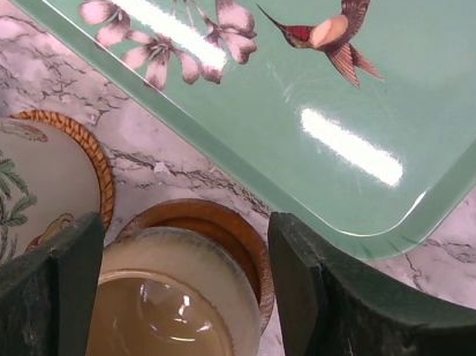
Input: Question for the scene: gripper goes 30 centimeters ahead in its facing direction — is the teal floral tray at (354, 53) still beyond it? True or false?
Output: false
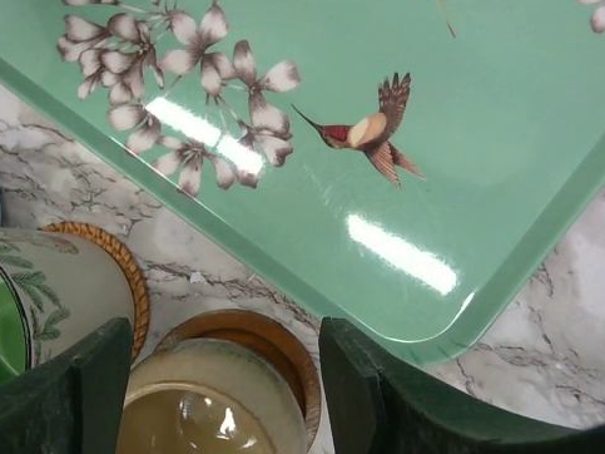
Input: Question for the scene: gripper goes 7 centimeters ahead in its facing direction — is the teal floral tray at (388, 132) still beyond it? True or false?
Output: true
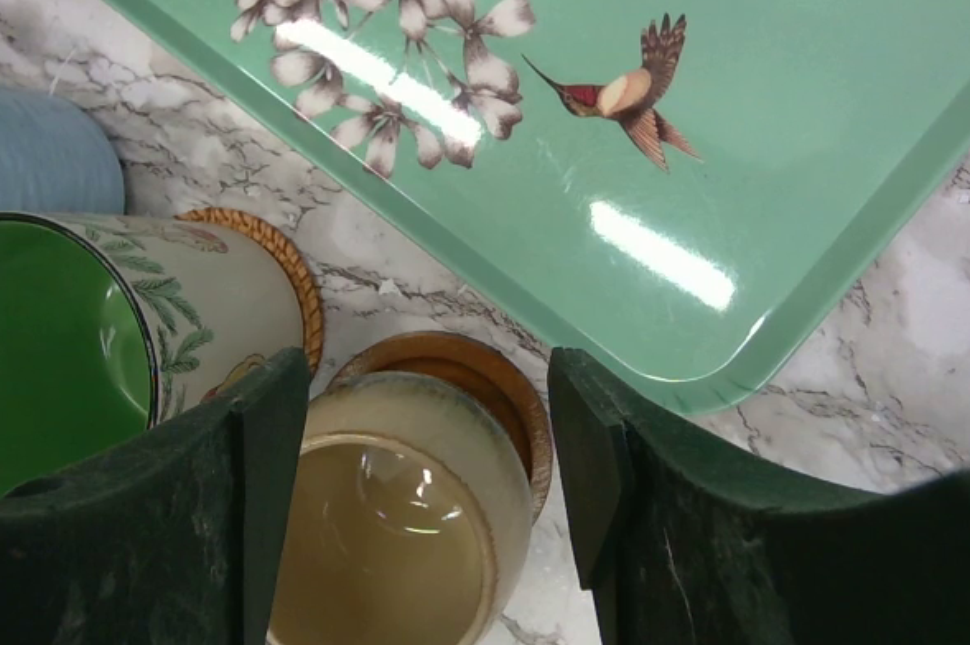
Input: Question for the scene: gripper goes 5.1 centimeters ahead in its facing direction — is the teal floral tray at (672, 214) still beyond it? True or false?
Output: true
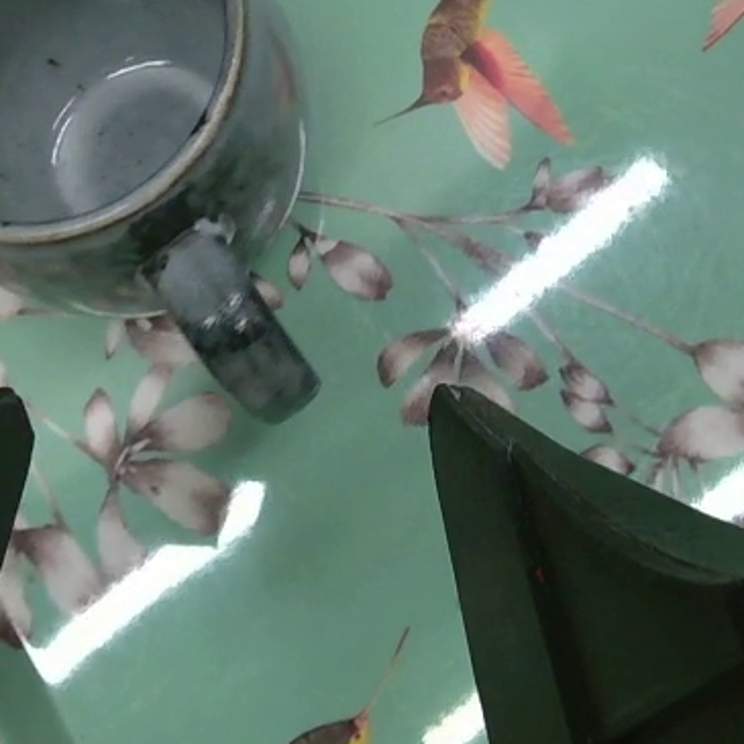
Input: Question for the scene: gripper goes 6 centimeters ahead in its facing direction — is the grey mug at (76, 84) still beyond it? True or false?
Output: true
